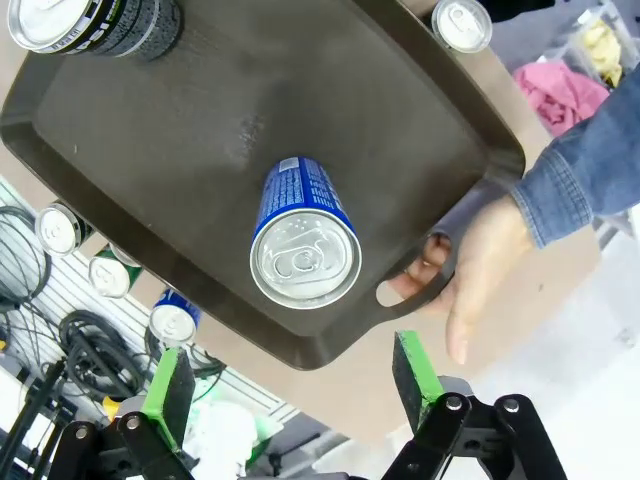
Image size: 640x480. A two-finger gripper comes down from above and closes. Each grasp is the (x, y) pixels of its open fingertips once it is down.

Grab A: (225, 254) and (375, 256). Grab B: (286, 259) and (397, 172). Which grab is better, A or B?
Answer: A

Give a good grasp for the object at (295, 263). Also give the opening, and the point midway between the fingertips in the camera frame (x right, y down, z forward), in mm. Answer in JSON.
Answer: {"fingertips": [[234, 245], [368, 227]], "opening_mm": 77, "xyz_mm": [-11, -7, 205]}

